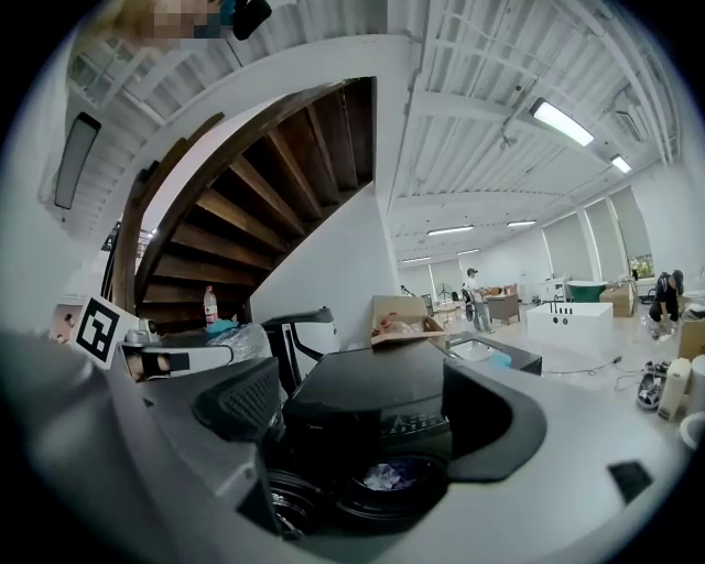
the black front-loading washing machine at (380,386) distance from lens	0.47 meters
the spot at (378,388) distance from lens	0.46 meters
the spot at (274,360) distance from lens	0.09 meters
